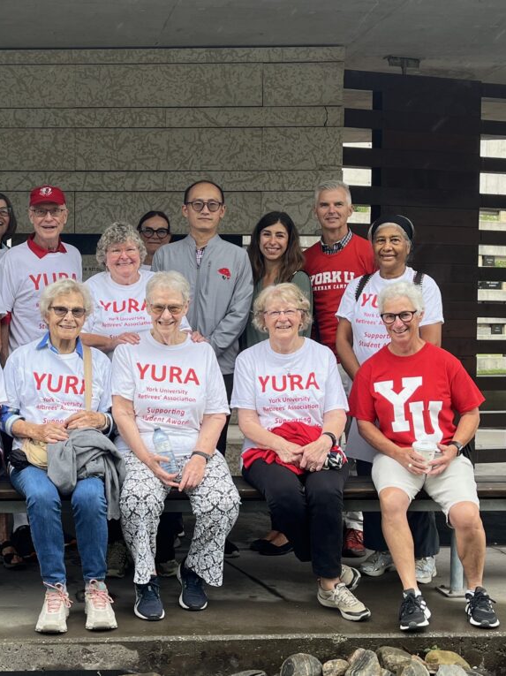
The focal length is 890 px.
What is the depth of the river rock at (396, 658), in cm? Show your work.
Opposite edges: (380, 647), (402, 666)
True span ~ 10.7 cm
Span in pixels = sqrt((402 - 380)**2 + (666 - 647)**2) = 29 px
Depth = focal length * true span / span in pixels = 890 * 10.7 / 29 = 328.4 cm
